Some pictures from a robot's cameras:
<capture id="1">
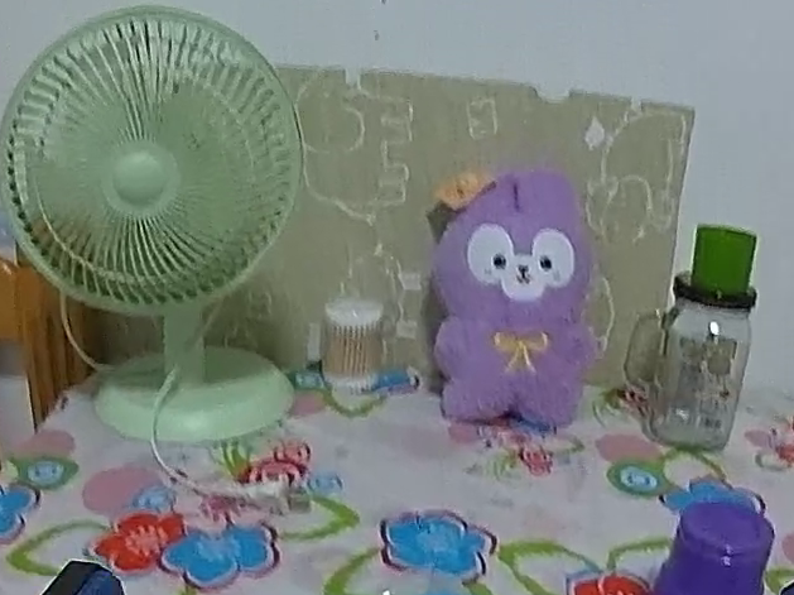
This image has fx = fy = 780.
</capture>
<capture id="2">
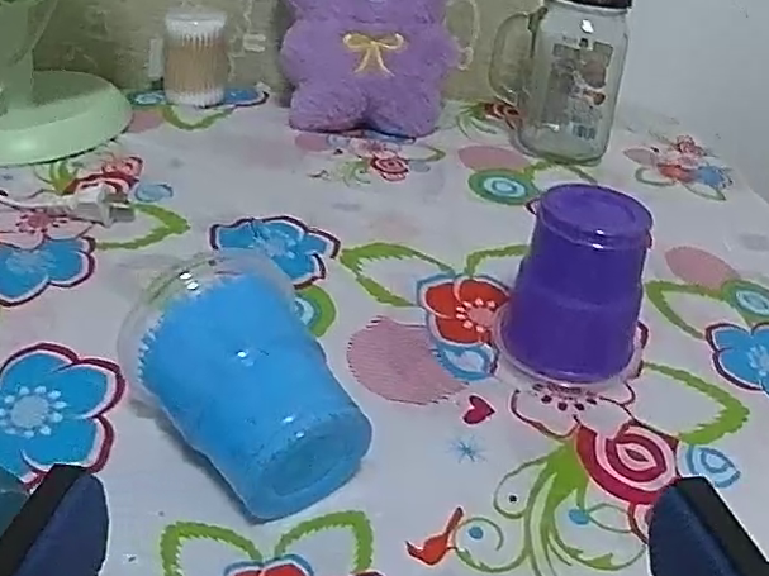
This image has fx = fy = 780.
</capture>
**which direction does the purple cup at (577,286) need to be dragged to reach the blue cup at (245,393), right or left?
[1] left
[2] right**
[1]

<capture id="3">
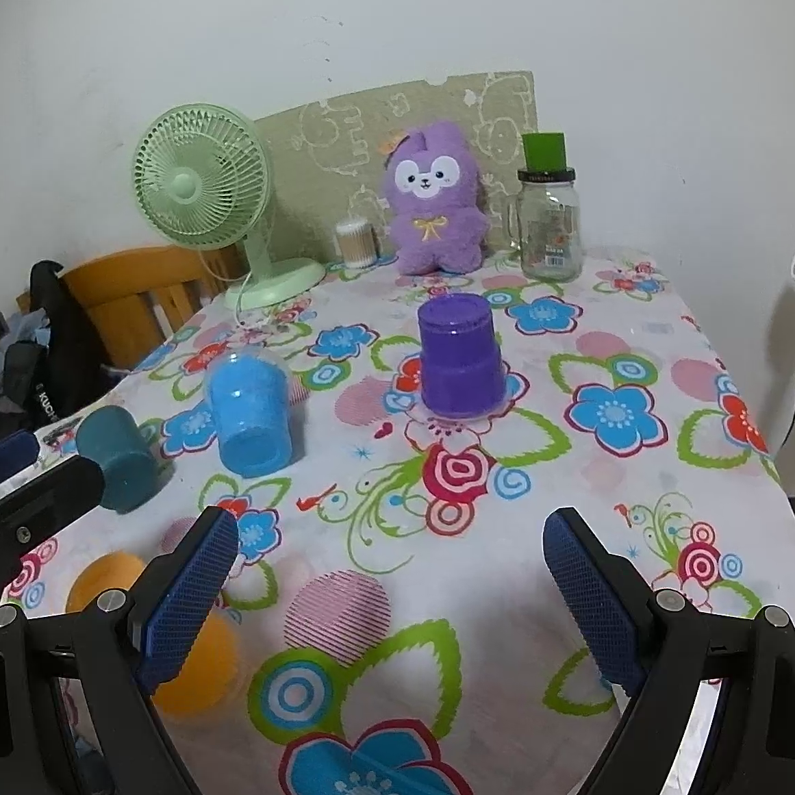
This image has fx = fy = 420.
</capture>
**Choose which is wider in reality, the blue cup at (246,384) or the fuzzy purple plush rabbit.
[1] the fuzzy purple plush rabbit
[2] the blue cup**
[1]

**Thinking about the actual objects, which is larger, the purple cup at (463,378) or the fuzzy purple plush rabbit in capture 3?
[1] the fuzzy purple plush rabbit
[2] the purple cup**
[1]

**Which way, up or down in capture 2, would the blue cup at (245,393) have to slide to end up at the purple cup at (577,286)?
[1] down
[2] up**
[2]

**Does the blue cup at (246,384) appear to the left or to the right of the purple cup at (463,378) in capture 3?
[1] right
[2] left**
[2]

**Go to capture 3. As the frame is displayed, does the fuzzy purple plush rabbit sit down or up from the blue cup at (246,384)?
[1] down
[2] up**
[2]

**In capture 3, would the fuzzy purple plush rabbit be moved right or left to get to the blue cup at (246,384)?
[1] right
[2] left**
[2]

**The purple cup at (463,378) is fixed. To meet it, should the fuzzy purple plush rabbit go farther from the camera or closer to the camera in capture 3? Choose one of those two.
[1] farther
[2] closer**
[2]

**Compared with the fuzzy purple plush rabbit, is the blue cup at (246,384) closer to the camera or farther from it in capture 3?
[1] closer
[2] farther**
[1]

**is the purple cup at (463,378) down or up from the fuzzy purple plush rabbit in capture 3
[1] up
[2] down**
[2]

